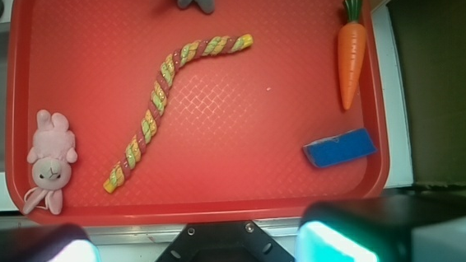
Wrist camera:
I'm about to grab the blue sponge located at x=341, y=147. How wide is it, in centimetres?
About 2.8 centimetres.

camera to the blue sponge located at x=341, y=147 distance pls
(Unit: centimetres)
About 27.7 centimetres.

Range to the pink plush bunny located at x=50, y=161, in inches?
About 10.5 inches.

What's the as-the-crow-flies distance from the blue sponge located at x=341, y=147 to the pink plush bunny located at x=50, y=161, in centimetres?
About 29.6 centimetres.

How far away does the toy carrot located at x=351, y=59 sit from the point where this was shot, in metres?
About 0.282 metres.

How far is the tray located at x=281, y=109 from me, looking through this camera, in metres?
About 0.297 metres.

